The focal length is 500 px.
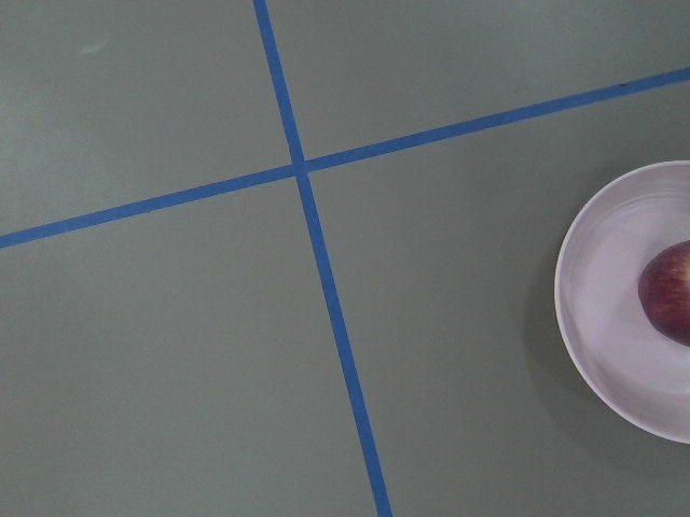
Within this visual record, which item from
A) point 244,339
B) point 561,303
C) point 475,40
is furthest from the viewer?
point 475,40

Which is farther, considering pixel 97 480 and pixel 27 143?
pixel 27 143

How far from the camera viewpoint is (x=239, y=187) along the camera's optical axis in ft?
1.297

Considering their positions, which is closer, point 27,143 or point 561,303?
point 561,303

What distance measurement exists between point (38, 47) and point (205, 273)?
23.9 cm

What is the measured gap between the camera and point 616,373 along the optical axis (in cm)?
36.6

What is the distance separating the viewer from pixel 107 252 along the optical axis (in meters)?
0.391

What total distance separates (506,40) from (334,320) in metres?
0.266

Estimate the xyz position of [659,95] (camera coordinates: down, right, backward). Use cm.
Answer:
(-13.2, 25.1, -39.9)

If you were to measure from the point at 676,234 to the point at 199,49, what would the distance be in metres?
0.403

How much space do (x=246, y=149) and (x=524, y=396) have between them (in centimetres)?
28.6

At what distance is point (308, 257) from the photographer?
387 mm

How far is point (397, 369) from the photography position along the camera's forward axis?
376mm

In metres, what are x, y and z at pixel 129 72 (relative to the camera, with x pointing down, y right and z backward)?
(-0.154, -0.176, -0.409)

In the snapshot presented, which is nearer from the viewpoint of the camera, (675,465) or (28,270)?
(675,465)

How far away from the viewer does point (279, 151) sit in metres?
0.399

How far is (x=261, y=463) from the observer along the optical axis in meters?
0.369

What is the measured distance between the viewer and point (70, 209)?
0.396 metres

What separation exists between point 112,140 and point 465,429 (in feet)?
1.164

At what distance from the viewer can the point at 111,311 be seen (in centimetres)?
38.5

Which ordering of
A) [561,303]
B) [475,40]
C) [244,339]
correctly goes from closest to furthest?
[561,303] → [244,339] → [475,40]

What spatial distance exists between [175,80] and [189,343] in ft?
0.698

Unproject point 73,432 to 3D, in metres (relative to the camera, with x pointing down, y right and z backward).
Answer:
(0.129, -0.203, -0.374)
